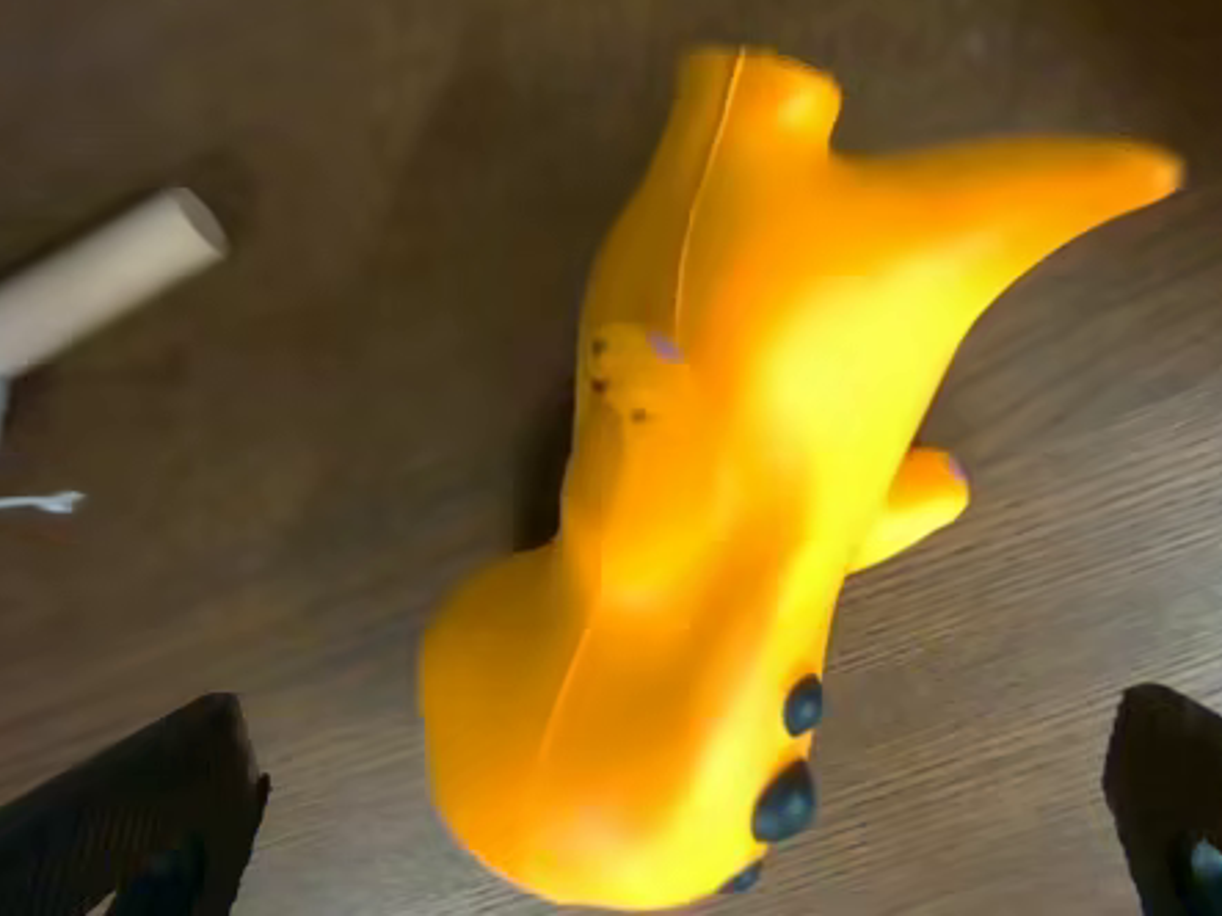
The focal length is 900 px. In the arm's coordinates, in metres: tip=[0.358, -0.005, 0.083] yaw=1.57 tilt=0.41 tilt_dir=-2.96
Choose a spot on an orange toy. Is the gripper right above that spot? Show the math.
Orange toy: at (804, 269)
Going straight down, the gripper lands at: (704, 647)
Error right in the image ≈ 0.013 m
Error up in the image ≈ 0.053 m
Image right, in the arm's axes = (cos(yaw), sin(yaw)) = (cos(1.57), sin(1.57)) = (0.001, 1.000)
Image up, in the arm's axes = (-sin(yaw), cos(yaw)) = (-1.000, 0.001)
Move = error right × image right + error up × image up = 0.013 × (0.001, 1.000) + 0.053 × (-1.000, 0.001) = (-0.053, 0.013) m
Target = tip + move = (0.358, -0.005) + (-0.053, 0.013) = (0.305, 0.008) m
Length of the move = √((-0.053)² + 0.013²) = 0.055 m
Lined up (within 0.02 m)? 0.055 ≥ 0.02, so no
